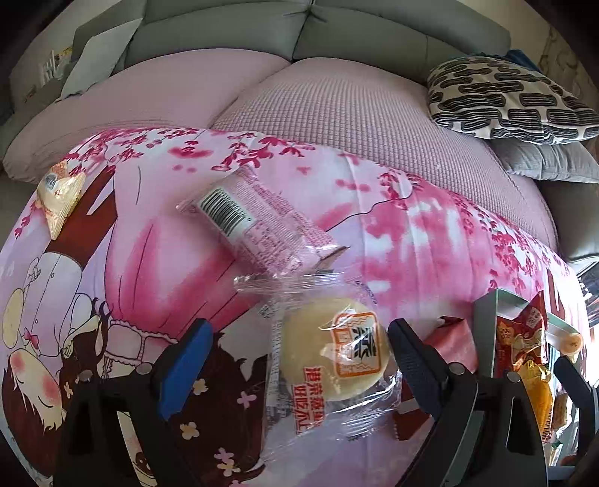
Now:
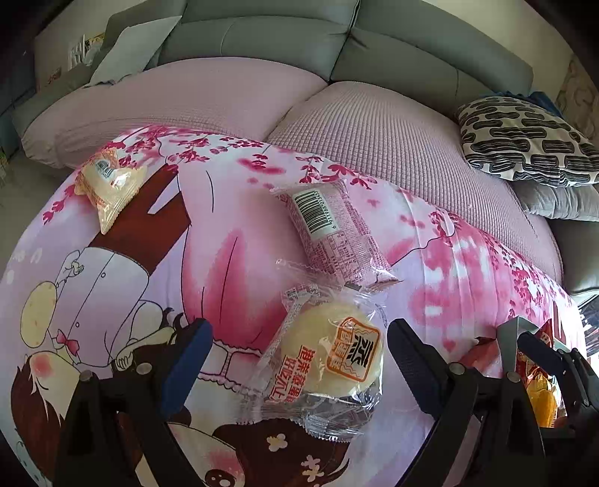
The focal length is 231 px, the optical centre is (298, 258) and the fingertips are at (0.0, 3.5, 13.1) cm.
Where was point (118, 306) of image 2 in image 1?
[62, 301]
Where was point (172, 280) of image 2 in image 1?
[98, 272]
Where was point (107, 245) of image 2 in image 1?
[56, 249]
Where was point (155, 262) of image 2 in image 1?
[87, 258]
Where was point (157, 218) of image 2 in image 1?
[93, 218]
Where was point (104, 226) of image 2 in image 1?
[53, 232]
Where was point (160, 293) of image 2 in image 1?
[90, 285]
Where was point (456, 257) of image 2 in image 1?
[413, 221]
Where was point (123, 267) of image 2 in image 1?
[66, 266]
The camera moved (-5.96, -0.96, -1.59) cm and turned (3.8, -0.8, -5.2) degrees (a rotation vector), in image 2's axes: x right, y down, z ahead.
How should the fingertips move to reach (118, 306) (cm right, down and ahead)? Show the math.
In image 1: (62, 301)
Lens distortion: too large to triangulate
Estimated depth ≈ 11.9 cm
Right of the camera ≈ -12.3 cm
Down from the camera ≈ 3.3 cm
From the fingertips = (right, down, depth) - fingertips = (-12.3, 3.3, 11.9) - (0.0, 3.5, 13.1) = (-12.3, -0.2, -1.2) cm
Would closing now pinch that exact spot? no
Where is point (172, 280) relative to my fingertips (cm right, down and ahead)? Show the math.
In image 1: (98, 272)
Lens distortion: too large to triangulate
Estimated depth ≈ 13.8 cm
Right of the camera ≈ -8.5 cm
Down from the camera ≈ 1.5 cm
From the fingertips = (right, down, depth) - fingertips = (-8.5, 1.5, 13.8) - (0.0, 3.5, 13.1) = (-8.5, -2.0, 0.7) cm
Would closing now pinch that exact spot? no
